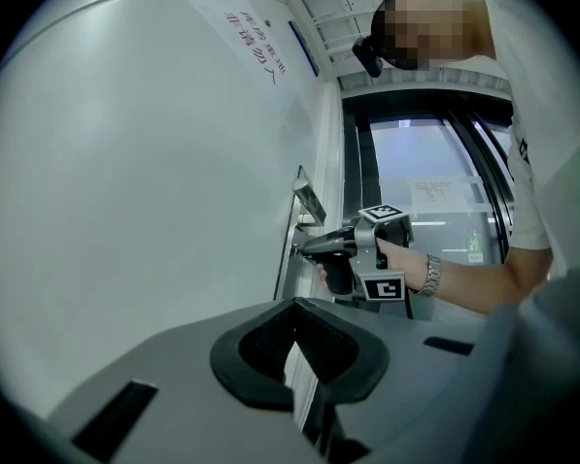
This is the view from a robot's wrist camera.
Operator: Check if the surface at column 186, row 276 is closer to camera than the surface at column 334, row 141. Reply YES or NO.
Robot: YES
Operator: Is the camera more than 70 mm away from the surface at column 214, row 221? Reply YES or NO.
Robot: YES
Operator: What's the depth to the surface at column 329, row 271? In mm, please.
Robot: 245 mm
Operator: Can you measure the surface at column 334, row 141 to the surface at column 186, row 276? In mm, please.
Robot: 599 mm
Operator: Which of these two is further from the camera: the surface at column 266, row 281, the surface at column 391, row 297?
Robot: the surface at column 266, row 281
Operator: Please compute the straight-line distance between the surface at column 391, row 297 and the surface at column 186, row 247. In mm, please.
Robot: 245 mm
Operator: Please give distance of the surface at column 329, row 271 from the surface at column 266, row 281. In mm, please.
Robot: 109 mm
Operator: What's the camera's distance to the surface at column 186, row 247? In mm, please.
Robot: 124 mm
